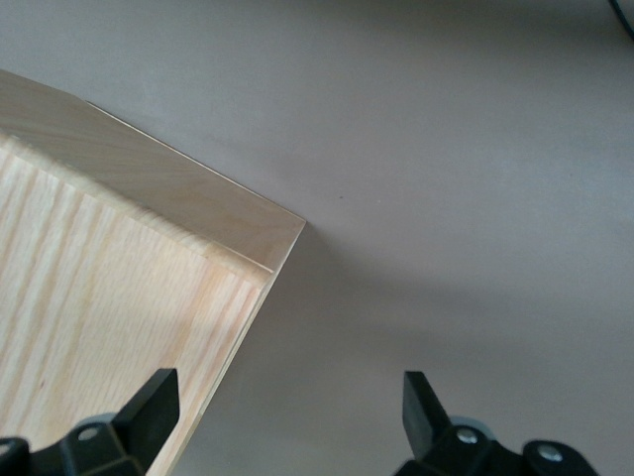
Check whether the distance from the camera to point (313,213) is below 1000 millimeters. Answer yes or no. Yes
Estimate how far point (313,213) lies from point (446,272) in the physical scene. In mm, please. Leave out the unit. 174
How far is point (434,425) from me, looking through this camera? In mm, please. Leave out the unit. 106
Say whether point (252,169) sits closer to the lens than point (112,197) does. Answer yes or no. No
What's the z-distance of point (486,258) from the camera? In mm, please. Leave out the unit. 466
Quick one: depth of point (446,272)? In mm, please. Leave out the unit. 471
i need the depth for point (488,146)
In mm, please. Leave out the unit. 443
